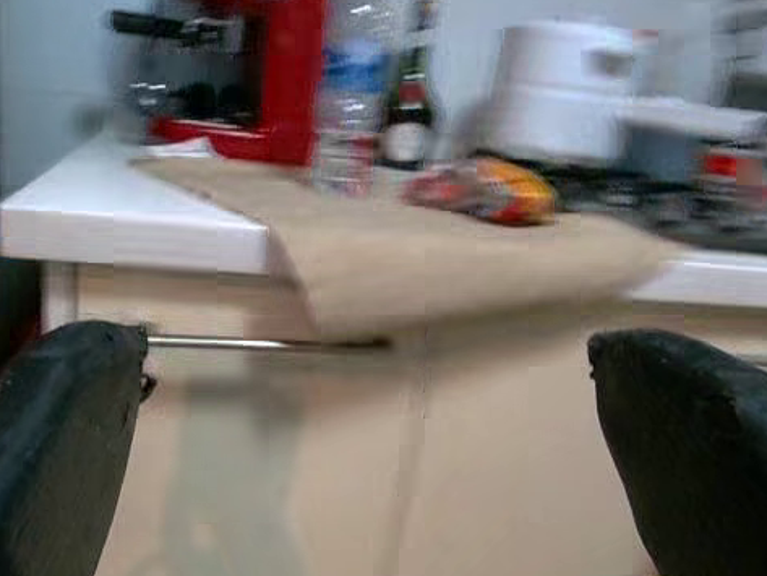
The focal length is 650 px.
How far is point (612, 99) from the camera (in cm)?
87.8
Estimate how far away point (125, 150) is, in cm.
81.6
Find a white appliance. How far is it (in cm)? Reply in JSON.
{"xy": [573, 85], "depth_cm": 87.5}
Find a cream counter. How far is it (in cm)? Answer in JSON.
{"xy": [206, 232], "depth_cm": 49.6}
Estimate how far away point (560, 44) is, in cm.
85.7
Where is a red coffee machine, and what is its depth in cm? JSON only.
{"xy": [263, 28], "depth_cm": 80.6}
